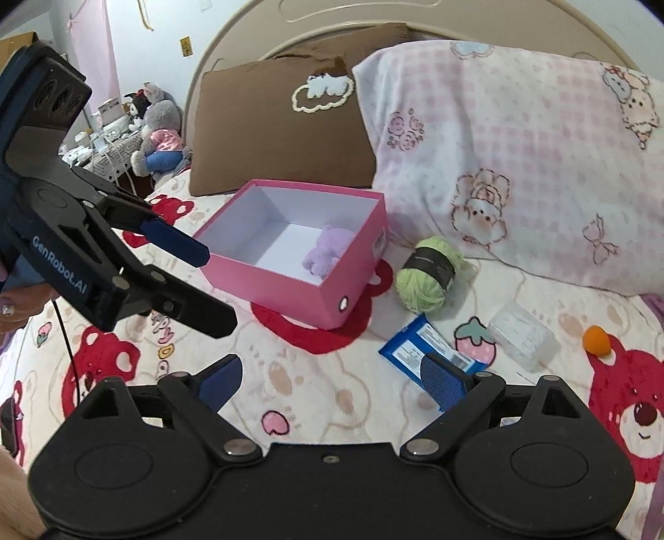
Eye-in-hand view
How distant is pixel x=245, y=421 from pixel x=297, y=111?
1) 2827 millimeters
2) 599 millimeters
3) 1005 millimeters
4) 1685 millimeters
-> 2
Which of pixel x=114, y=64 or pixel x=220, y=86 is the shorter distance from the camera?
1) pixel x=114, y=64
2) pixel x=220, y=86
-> 2
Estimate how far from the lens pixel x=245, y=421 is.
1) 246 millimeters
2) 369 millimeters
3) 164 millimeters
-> 2
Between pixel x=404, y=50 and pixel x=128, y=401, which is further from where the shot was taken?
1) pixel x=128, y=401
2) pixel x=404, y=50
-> 2
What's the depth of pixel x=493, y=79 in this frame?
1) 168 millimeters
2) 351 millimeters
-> 2
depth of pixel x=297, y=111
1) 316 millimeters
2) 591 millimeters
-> 2
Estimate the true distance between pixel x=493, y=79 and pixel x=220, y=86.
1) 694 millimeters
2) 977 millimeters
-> 1
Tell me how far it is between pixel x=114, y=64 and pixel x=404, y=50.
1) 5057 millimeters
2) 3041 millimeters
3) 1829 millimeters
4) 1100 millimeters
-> 3
